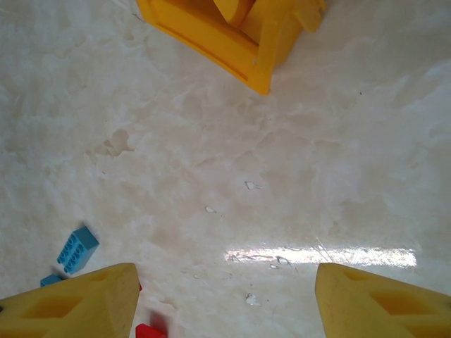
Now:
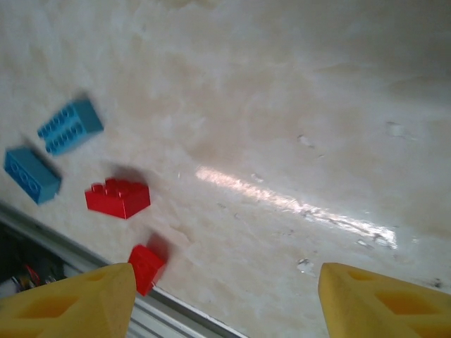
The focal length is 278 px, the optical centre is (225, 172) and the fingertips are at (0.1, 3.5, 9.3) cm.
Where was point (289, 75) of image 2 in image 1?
[185, 173]
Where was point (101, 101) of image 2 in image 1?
[92, 224]
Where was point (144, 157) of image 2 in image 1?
[127, 254]
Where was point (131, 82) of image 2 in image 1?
[106, 206]
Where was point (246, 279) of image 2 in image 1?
[222, 326]
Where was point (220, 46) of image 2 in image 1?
[145, 169]
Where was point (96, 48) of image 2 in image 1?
[81, 192]
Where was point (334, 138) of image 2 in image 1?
[223, 201]
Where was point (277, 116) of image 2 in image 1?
[189, 199]
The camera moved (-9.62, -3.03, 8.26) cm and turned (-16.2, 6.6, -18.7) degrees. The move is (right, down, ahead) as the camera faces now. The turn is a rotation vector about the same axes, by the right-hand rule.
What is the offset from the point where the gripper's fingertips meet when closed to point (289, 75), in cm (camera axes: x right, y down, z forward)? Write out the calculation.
Same point in image 1: (185, 173)
Lens distortion: small
Without the rotation = (185, 173) rotated by (16.2, -6.6, 18.7) degrees = (165, 73)
Shift in x = 165 - 289 = -124 px
Pixels from centre = 165 - 225 = -60 px
Depth = (focal length * move right - pixels from centre * move ahead) / shift = (278 * (-9.62) - (-60) * 8.26) / (-124) = (-2674.36 - (-495.6)) / (-124) = -2178.76 / (-124) = 17.6 cm
Right of the camera = (x - centre x) * depth / focal length = (289 - 225) * 17.6 / 278 = 4.1 cm
Down from the camera = (y - centre y) * depth / focal length = (75 - 172) * 17.6 / 278 = -6.1 cm
From the fingertips = (right, down, depth) - fingertips = (4.1, -6.1, 17.6) - (0.1, 3.5, 9.3) = (4.0, -9.6, 8.3) cm
Would the fingertips close on that exact spot? no
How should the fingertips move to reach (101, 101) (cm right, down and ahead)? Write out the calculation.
Same point in image 1: (92, 224)
Lens distortion: small
Without the rotation = (92, 224) rotated by (16.2, -6.6, 18.7) degrees = (52, 92)
Shift in x = 52 - 101 = -49 px
Pixels from centre = 52 - 225 = -173 px
Depth = (focal length * move right - pixels from centre * move ahead) / shift = (278 * (-9.62) - (-173) * 8.26) / (-49) = (-2674.36 - (-1428.98)) / (-49) = -1245.38 / (-49) = 25.4 cm
Right of the camera = (x - centre x) * depth / focal length = (101 - 225) * 25.4 / 278 = -11.3 cm
Down from the camera = (y - centre y) * depth / focal length = (101 - 172) * 25.4 / 278 = -6.5 cm
From the fingertips = (right, down, depth) - fingertips = (-11.3, -6.5, 25.4) - (0.1, 3.5, 9.3) = (-11.4, -10.0, 16.1) cm
Would the fingertips close on that exact spot? no
